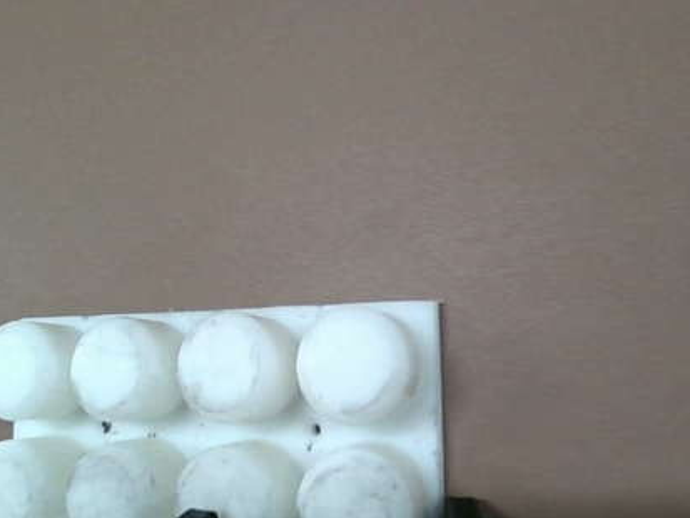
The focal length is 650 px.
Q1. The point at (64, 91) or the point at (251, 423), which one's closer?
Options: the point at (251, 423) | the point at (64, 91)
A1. the point at (251, 423)

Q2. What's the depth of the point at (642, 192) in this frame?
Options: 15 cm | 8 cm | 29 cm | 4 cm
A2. 15 cm

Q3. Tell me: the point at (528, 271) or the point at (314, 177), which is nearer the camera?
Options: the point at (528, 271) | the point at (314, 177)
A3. the point at (528, 271)

